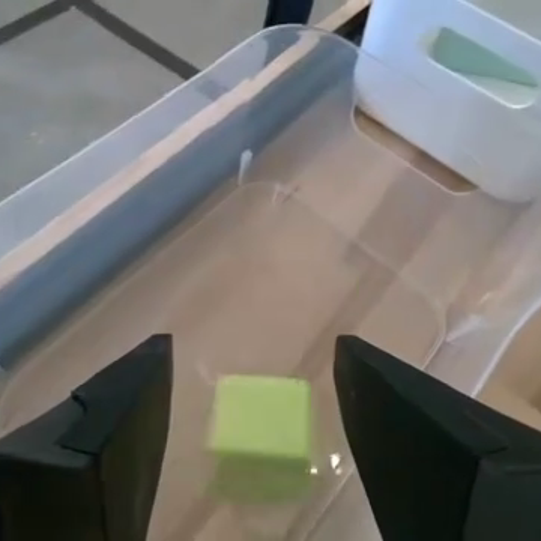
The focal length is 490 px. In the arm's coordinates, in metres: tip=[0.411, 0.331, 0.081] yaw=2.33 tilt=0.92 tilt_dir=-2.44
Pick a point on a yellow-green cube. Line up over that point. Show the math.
Yellow-green cube: pixel (260, 421)
Spot straight below the gripper: (237, 430)
Error right in the image: about 0.007 m
Error up in the image: about 0.003 m
Image right, in the arm's axes = (cos(yaw), sin(yaw)) = (cos(2.33), sin(2.33)) = (-0.688, 0.725)
Image up, in the arm's axes = (-sin(yaw), cos(yaw)) = (-0.725, -0.688)
Move = error right * image right + error up * image up = 0.007 * (-0.688, 0.725) + 0.003 * (-0.725, -0.688) = (-0.007, 0.003) m
New position = tip + move = (0.411, 0.331) + (-0.007, 0.003) = (0.404, 0.334) m
Length of the move = sqrt((-0.007)^2 + 0.003^2) = 0.008 m
Lined up before the move (within 0.02 m)? 0.008 < 0.02, so yes
